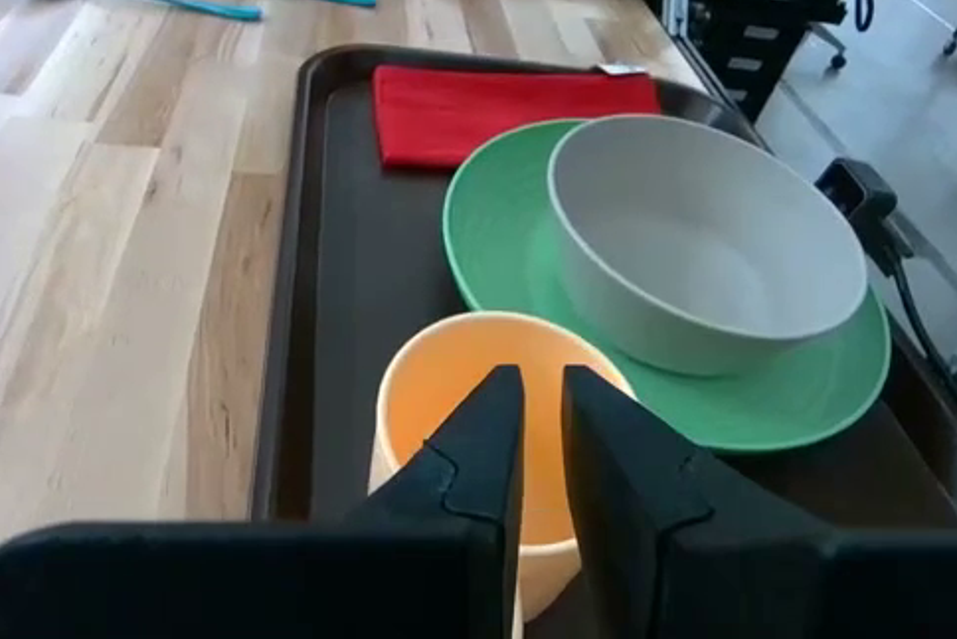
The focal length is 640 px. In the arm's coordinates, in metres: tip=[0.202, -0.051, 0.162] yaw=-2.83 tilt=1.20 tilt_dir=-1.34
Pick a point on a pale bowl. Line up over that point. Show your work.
Pale bowl: at (704, 242)
Where the gripper would land: below the image
Gap right in the image ≈ 0.154 m
Gap up in the image ≈ 0.254 m
Image right, in the arm's axes = (cos(yaw), sin(yaw)) = (cos(-2.83), sin(-2.83)) = (-0.952, -0.307)
Image up, in the arm's axes = (-sin(yaw), cos(yaw)) = (0.307, -0.952)
Move = gap right · image right + gap up · image up = 0.154 · (-0.952, -0.307) + 0.254 · (0.307, -0.952) = (-0.069, -0.289) m
Target = tip + move = (0.202, -0.051) + (-0.069, -0.289) = (0.133, -0.340) m
Length of the move = √((-0.069)² + (-0.289)²) = 0.297 m
Already lined up (within 0.02 m)? 0.297 ≥ 0.02, so no
